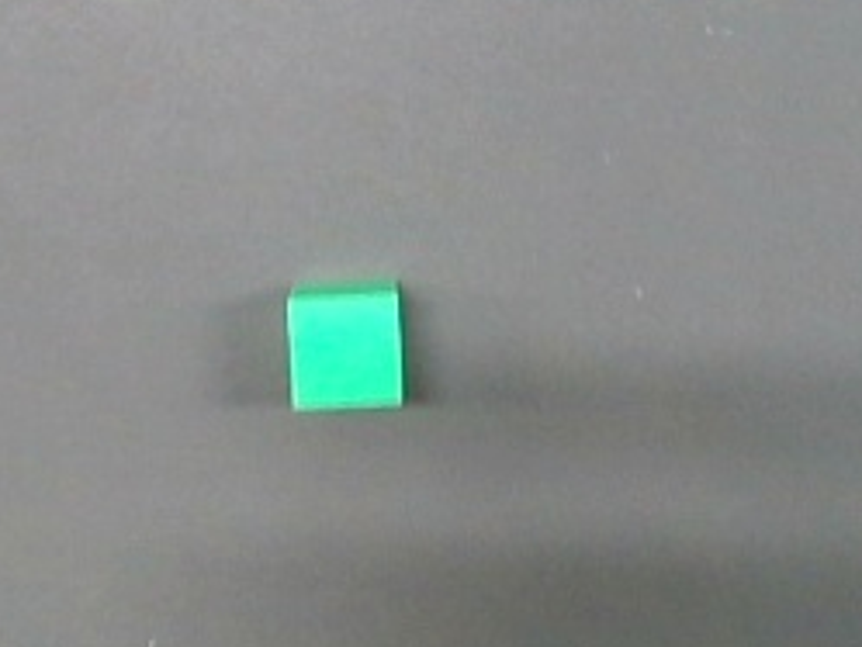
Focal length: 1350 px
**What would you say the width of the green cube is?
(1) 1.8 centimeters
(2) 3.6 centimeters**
2

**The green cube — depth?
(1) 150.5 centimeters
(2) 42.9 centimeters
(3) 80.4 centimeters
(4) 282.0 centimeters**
2

